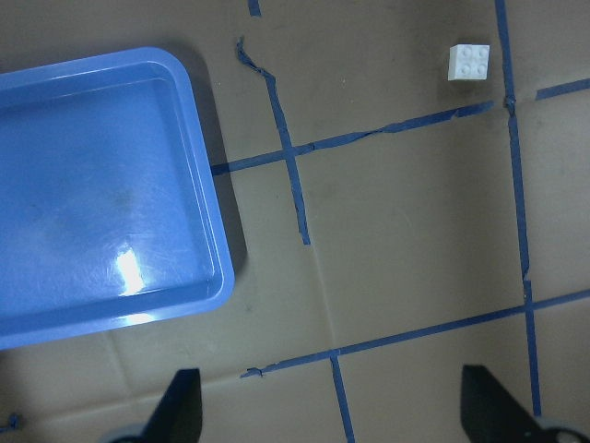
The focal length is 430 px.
With 21 cm more along my pointing direction, would I still be short of the tray seen at (100, 194)?

Yes.

In the wrist view, how should the gripper be shifted to sit in line with the tray seen at (100, 194), in cm? A rough figure will do. Reply in plain English.

You'd go 22 cm to the left and 6 cm up.

